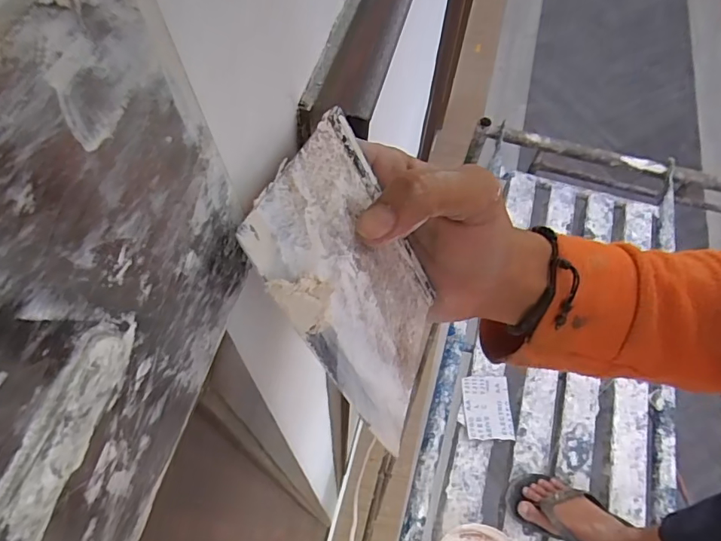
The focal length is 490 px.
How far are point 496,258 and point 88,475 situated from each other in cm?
18.9

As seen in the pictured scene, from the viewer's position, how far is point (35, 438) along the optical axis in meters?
0.091

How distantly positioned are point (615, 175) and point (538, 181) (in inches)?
10.85

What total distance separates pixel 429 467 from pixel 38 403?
1000 mm

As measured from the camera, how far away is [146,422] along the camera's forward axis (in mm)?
130

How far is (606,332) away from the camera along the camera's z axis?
0.282 metres

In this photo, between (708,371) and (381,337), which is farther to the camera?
(708,371)

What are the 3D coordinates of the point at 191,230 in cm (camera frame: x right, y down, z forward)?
(-4.6, -1.1, 13.3)

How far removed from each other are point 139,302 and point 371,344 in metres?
0.098

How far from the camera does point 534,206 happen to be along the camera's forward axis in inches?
52.50

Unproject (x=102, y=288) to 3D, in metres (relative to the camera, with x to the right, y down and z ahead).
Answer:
(-0.055, 0.004, 0.102)

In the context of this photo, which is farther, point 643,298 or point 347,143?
point 643,298

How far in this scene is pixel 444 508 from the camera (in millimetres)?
970

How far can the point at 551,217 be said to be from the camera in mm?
1328

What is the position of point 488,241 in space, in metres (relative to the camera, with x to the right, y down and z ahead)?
(0.059, -0.013, 0.228)

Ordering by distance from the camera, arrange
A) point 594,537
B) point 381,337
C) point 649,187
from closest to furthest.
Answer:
point 381,337, point 594,537, point 649,187

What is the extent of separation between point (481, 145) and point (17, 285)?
1.538m

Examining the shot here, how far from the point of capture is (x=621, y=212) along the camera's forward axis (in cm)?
134.5

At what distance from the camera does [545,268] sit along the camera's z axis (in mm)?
267

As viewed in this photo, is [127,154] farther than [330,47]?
No

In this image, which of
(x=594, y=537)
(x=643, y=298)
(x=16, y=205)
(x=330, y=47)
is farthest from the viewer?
(x=594, y=537)

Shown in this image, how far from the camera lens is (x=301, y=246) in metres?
0.167

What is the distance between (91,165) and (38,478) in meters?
0.060
